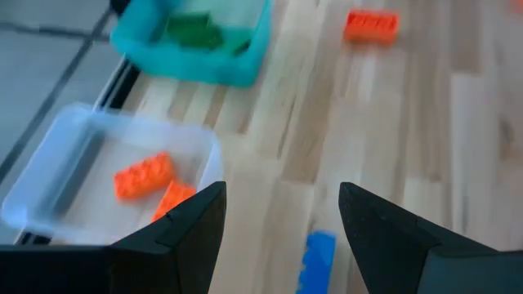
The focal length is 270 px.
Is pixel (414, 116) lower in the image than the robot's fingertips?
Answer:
no
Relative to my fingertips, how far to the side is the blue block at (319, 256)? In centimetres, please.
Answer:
right by 3.7 cm
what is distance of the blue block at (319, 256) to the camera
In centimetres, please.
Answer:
22.5 cm
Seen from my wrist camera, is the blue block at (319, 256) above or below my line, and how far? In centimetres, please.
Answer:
down by 10.8 cm
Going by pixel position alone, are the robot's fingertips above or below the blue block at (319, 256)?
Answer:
above
